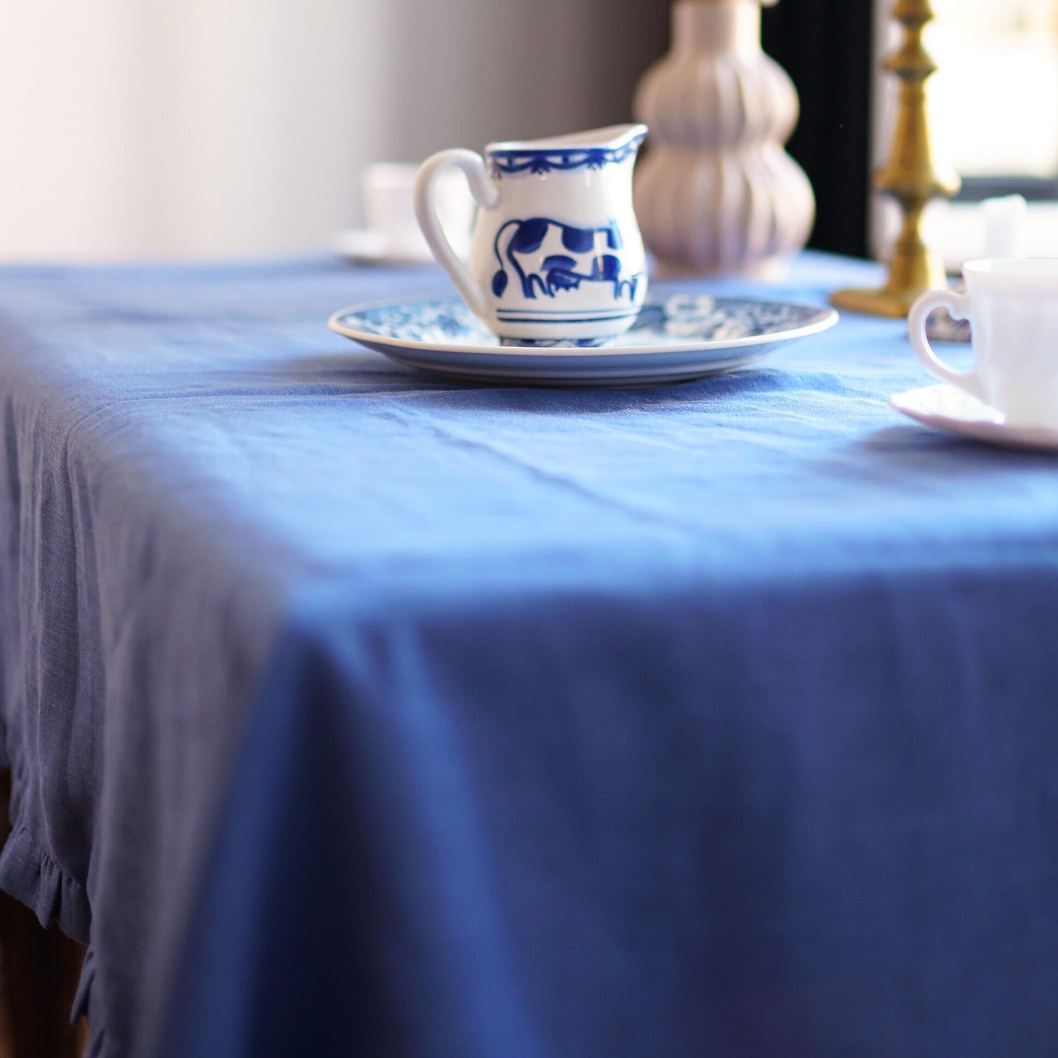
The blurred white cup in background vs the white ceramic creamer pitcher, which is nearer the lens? white ceramic creamer pitcher
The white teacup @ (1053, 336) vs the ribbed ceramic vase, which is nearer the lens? white teacup
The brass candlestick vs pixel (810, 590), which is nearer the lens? pixel (810, 590)
